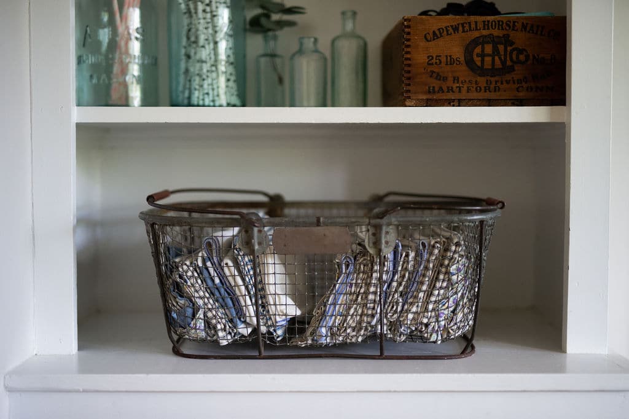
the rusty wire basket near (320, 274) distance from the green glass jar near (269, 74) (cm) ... 39.0
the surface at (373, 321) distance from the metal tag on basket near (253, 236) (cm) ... 18.8
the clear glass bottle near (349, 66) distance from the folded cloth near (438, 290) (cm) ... 40.4
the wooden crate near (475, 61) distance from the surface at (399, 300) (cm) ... 33.0
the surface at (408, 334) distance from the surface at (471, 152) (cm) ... 42.4
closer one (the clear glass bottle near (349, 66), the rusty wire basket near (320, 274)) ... rusty wire basket
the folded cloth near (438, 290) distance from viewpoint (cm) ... 113.2
